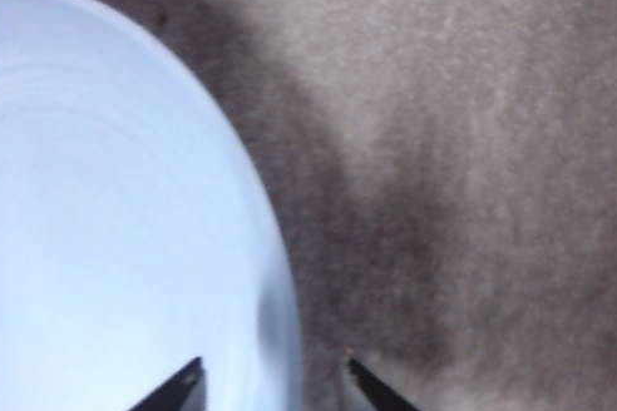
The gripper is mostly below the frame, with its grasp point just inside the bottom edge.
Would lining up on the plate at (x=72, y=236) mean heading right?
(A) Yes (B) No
(B)
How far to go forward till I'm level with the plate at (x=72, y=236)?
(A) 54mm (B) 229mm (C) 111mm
(A)
